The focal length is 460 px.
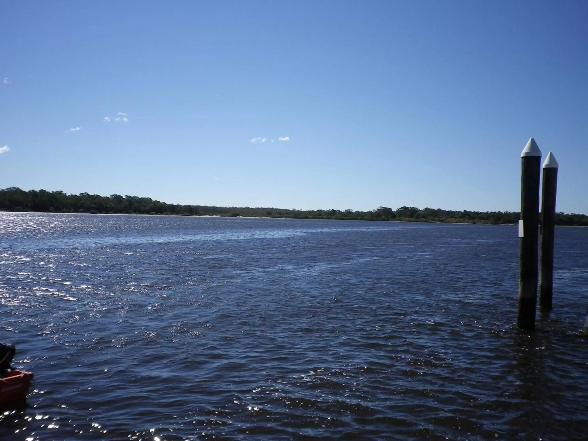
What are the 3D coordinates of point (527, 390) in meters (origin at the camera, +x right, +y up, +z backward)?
(4.88, -3.57, -9.65)

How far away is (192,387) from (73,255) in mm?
33069

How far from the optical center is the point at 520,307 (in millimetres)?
14240

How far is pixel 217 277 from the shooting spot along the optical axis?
25492 millimetres

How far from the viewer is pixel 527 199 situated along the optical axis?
1342 centimetres

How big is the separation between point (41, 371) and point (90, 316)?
542 cm

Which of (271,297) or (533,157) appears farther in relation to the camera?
(271,297)

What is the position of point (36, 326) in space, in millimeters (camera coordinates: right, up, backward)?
(-7936, -3276, -14161)

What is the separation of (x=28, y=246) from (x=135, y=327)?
39.2 meters

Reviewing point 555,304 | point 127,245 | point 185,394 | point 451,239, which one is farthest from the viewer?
point 451,239

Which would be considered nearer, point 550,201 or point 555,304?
point 550,201

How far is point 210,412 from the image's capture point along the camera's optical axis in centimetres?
827

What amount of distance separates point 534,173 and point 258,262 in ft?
77.4

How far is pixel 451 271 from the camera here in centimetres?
3016

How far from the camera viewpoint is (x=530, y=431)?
25.6ft

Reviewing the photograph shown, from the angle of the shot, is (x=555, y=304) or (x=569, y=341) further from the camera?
(x=555, y=304)

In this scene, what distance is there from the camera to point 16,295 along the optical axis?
1947 cm

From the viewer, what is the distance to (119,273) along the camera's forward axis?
2722cm

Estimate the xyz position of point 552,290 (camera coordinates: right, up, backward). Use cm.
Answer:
(1103, -297, -1964)

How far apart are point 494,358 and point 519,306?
11.0 ft

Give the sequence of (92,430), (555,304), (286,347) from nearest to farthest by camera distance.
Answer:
(92,430)
(286,347)
(555,304)

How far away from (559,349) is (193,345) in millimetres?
10020

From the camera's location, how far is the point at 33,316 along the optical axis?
1545 centimetres
